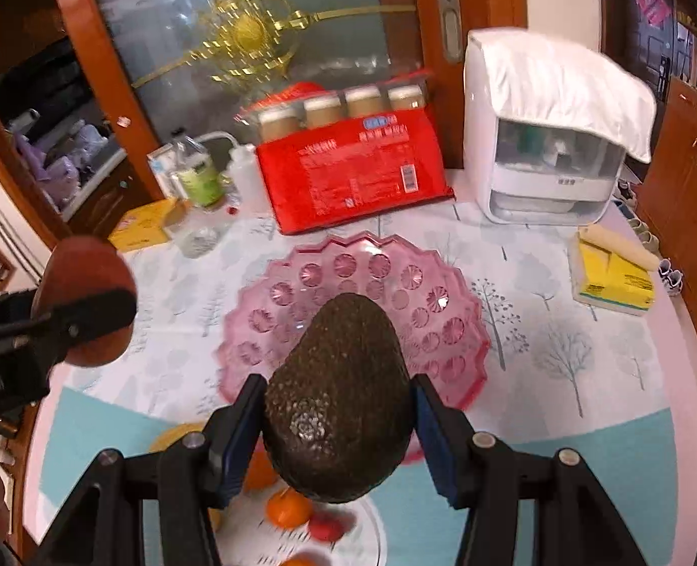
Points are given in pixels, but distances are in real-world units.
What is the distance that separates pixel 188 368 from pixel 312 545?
27.7 cm

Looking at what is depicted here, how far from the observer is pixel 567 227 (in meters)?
0.428

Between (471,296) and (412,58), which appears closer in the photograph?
(471,296)

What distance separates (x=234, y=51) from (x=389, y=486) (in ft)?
2.324

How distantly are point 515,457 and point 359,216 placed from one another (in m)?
0.468

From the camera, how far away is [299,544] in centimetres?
22.0

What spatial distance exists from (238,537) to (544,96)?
0.603 m

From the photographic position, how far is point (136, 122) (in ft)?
1.688

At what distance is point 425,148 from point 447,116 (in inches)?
5.37

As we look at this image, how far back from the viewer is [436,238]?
45.1 centimetres

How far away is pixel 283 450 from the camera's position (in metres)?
0.089

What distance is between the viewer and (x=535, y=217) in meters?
0.430

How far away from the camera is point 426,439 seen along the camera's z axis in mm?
90

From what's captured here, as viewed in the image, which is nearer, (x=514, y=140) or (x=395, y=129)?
(x=514, y=140)

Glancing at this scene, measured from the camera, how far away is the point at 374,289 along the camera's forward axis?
37.8cm

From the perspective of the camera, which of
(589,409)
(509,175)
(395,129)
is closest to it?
(589,409)

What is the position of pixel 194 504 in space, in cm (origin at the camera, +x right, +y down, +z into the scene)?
(-3.4, 4.9, 4.9)

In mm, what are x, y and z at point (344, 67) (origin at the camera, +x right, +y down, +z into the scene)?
(-3, -402, 472)

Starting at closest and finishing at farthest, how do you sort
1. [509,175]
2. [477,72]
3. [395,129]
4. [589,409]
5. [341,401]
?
[341,401]
[589,409]
[477,72]
[509,175]
[395,129]

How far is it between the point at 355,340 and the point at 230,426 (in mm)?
54

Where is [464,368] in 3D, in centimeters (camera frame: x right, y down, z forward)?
(10.9, 7.8, 26.5)

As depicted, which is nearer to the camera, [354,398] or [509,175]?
[354,398]
